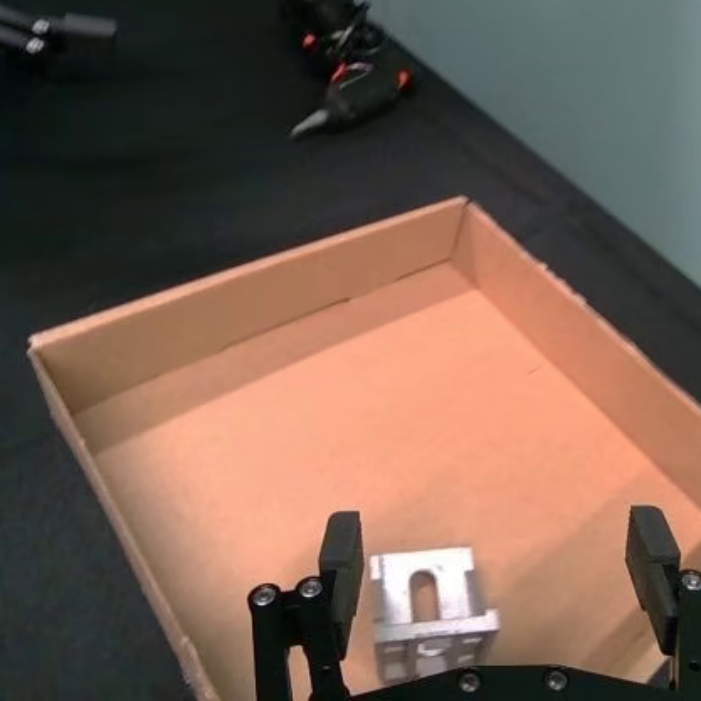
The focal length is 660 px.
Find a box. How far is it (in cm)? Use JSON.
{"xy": [298, 400], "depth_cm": 27.5}
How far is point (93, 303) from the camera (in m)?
0.287
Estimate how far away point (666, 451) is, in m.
0.289
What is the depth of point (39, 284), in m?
0.287
